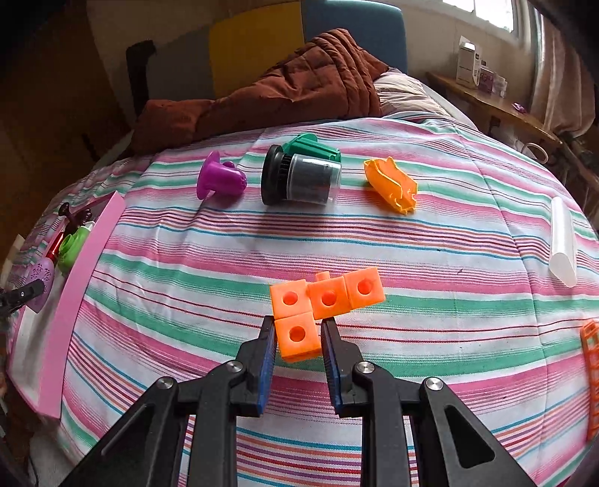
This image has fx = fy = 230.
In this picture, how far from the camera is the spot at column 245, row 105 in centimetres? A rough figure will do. 30 cm.
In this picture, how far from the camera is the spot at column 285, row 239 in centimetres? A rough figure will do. 19 cm.
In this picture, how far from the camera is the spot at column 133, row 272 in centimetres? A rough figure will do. 18 cm.
